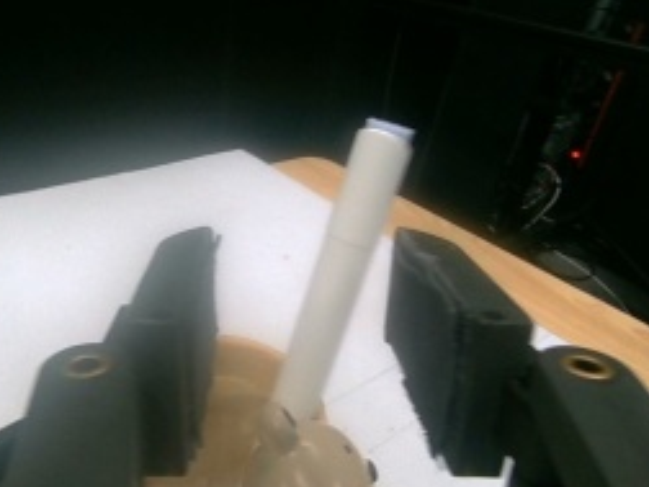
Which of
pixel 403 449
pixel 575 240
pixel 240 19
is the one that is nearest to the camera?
pixel 403 449

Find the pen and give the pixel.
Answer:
(346, 261)

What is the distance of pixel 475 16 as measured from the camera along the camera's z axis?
1.11 m

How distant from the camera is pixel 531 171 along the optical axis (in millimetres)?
1748

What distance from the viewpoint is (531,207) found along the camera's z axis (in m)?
1.82

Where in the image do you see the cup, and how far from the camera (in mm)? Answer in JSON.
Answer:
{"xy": [243, 369], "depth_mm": 171}

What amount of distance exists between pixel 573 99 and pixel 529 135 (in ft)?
0.68

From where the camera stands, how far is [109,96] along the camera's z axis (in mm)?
1003

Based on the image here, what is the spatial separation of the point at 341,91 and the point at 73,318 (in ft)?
3.70

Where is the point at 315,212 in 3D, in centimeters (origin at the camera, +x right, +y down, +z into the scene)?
(-0.8, -2.3, 42.6)

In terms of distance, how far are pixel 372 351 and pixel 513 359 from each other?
221mm

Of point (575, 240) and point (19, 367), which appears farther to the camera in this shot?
point (575, 240)

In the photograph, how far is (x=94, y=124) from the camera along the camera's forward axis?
1.00 m

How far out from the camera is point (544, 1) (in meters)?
1.33

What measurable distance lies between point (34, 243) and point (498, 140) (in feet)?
4.27

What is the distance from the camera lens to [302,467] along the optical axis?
0.10m

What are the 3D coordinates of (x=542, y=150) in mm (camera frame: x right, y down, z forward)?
(637, -274, 1753)

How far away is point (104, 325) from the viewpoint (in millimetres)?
279

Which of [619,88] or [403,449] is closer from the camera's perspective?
[403,449]
